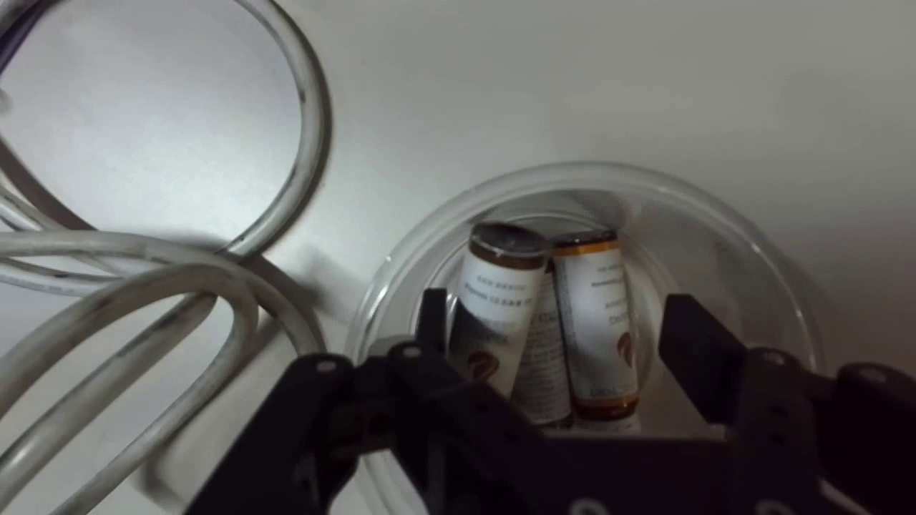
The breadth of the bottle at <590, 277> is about 0.024m.
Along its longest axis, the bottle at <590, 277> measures 0.067m.
